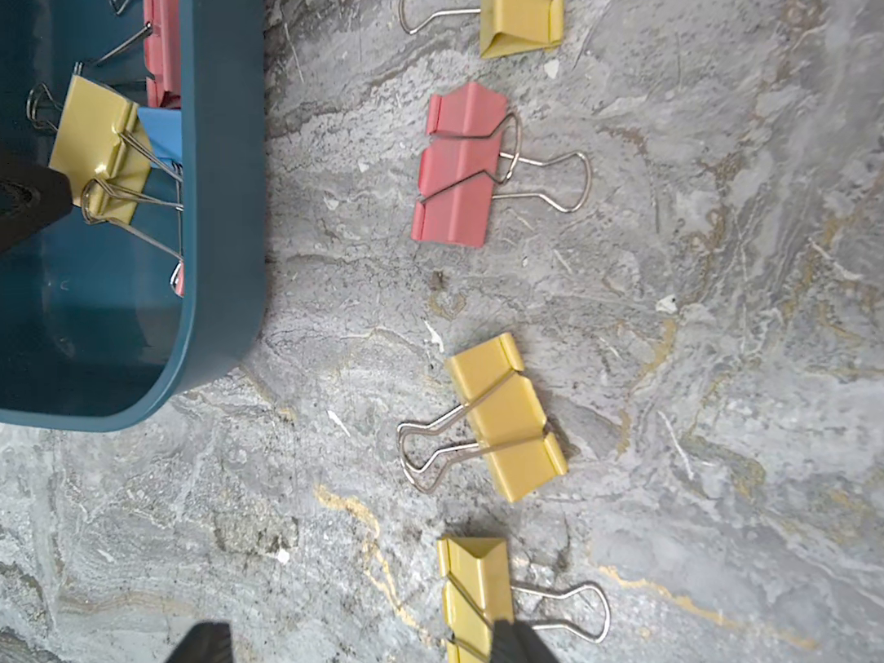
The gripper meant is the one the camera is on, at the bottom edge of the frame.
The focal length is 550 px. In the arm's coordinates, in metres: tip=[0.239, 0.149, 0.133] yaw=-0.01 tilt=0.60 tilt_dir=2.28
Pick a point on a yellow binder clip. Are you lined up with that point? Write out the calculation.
Yellow binder clip: pixel (519, 10)
Spot straight below the gripper: (491, 487)
Gap right in the picture: about 0.007 m
Gap up in the picture: about 0.151 m
Picture right, in the arm's axes = (cos(yaw), sin(yaw)) = (cos(-0.01), sin(-0.01)) = (1.000, -0.010)
Picture up, in the arm's axes = (-sin(yaw), cos(yaw)) = (0.010, 1.000)
Move = gap right * picture right + gap up * picture up = 0.007 * (1.000, -0.010) + 0.151 * (0.010, 1.000) = (0.009, 0.151) m
New position = tip + move = (0.239, 0.149) + (0.009, 0.151) = (0.248, 0.300) m
Distance to move = sqrt(0.009^2 + 0.151^2) = 0.151 m
Lined up (within 0.02 m)? 0.151 >= 0.02, so no
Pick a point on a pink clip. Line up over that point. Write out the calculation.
Pink clip: pixel (160, 3)
Spot straight below the gripper: (491, 487)
Gap right in the picture: about -0.144 m
Gap up in the picture: about 0.183 m
Picture right, in the arm's axes = (cos(yaw), sin(yaw)) = (cos(-0.01), sin(-0.01)) = (1.000, -0.010)
Picture up, in the arm's axes = (-sin(yaw), cos(yaw)) = (0.010, 1.000)
Move = gap right * picture right + gap up * picture up = -0.144 * (1.000, -0.010) + 0.183 * (0.010, 1.000) = (-0.142, 0.184) m
New position = tip + move = (0.239, 0.149) + (-0.142, 0.184) = (0.097, 0.333) m
Distance to move = sqrt((-0.142)^2 + 0.184^2) = 0.232 m
Lined up to begin with (within 0.02 m)? 0.232 >= 0.02, so no
